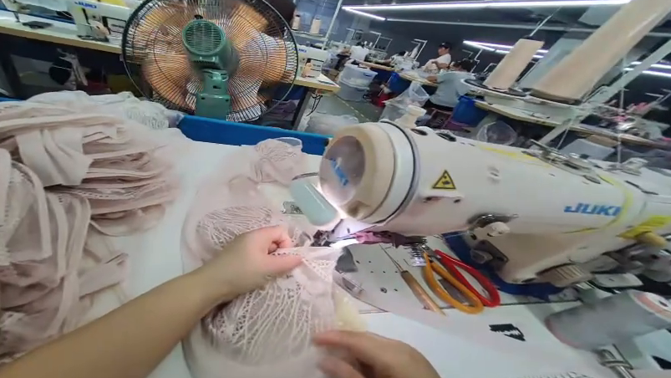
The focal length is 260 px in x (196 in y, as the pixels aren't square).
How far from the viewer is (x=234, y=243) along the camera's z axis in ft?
0.833

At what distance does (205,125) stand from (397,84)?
14.140 ft

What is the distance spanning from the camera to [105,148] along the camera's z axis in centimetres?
25.5

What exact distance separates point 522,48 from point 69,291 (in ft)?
2.520

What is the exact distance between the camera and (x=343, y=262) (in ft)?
1.262

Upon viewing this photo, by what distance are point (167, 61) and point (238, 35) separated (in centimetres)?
23.3

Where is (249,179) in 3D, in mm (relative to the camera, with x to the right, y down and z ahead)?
(-144, -21, 422)

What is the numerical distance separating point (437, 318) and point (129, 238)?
38.2 centimetres

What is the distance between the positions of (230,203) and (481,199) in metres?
0.306

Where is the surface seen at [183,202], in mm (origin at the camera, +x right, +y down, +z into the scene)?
(-217, 26, 350)

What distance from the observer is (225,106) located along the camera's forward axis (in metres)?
0.645

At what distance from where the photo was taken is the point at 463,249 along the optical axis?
51.3 centimetres

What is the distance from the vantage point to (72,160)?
0.214m

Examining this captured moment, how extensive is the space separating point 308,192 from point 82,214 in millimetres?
227

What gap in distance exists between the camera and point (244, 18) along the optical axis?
677 millimetres

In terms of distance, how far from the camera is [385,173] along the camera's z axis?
0.196 metres

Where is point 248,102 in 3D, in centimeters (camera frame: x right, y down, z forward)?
(-28.4, -37.9, 79.3)

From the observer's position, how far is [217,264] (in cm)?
22.8
